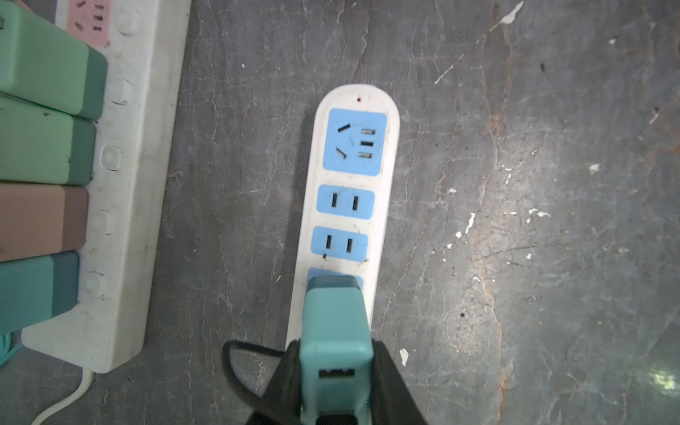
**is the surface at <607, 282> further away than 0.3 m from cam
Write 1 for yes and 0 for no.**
0

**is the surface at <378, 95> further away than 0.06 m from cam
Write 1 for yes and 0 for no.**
1

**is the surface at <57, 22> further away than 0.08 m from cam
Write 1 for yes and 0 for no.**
1

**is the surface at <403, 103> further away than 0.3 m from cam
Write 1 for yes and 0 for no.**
0

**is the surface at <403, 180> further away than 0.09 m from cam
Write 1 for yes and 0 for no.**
1

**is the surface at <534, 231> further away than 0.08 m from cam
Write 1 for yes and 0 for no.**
1

